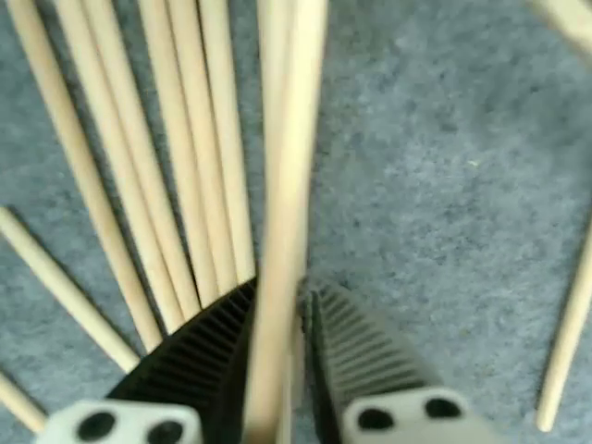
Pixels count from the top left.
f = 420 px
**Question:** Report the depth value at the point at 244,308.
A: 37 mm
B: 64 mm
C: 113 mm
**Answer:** C

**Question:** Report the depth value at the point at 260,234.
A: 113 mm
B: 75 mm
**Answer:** A

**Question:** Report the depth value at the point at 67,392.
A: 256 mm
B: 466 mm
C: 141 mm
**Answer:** C

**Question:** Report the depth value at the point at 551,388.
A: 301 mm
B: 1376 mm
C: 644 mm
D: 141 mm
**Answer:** D

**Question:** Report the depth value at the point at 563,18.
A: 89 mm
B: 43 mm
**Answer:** A

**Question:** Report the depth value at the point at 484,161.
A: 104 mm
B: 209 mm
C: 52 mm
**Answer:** A

